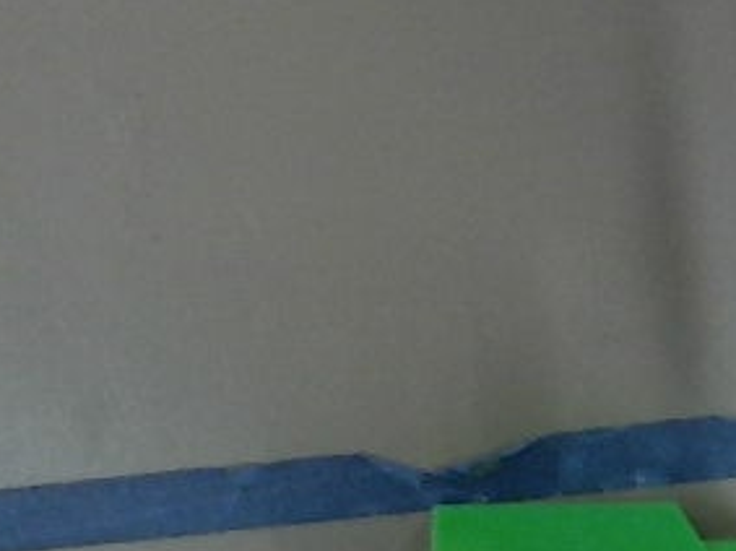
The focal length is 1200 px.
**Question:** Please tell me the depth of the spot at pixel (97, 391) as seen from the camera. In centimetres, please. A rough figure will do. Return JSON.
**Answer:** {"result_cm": 18}

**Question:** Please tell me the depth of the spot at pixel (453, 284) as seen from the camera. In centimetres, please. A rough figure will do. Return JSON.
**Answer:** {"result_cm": 18}

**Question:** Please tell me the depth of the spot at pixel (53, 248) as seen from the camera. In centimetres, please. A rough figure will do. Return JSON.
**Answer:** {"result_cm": 18}

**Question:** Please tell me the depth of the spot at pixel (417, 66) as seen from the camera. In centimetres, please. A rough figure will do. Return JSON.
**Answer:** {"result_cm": 18}

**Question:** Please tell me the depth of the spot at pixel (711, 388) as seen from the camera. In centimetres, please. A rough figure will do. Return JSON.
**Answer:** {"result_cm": 18}

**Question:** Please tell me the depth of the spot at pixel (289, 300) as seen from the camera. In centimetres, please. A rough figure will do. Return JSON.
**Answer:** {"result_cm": 18}

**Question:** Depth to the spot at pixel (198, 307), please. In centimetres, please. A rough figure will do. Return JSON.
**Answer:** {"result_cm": 18}

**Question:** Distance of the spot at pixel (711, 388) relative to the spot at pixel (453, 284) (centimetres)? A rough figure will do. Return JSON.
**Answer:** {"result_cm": 4}

